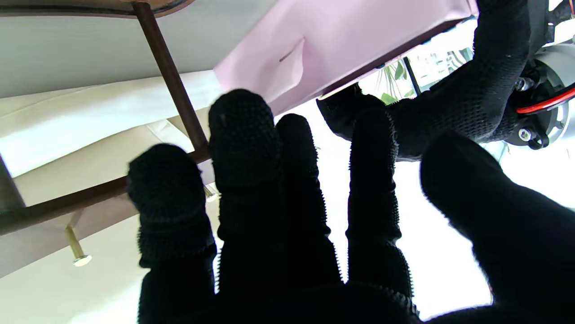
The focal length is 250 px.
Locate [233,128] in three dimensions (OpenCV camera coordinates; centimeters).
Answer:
(-1.5, -0.8, 6.1)

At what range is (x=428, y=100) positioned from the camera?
0.522 feet

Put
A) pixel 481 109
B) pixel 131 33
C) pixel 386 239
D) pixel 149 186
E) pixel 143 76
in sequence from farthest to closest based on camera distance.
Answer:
1. pixel 143 76
2. pixel 131 33
3. pixel 481 109
4. pixel 386 239
5. pixel 149 186

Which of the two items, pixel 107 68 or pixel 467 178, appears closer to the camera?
pixel 467 178

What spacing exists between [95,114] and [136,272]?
244mm

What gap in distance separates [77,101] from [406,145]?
0.437 meters

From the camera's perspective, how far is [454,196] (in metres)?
0.063

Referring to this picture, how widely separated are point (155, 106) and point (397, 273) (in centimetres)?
44.2

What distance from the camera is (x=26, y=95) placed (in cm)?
31.0

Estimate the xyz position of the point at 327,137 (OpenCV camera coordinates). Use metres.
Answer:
(0.094, -0.061, 0.680)

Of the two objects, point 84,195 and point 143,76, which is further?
point 143,76

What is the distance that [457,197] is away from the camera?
0.063 meters

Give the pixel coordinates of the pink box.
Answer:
(341, 41)

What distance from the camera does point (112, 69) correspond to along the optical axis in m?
0.334

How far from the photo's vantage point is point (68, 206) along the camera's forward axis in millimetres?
166

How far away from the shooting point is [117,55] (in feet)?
0.997

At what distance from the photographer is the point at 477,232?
0.059 metres

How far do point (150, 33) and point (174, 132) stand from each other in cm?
22.4
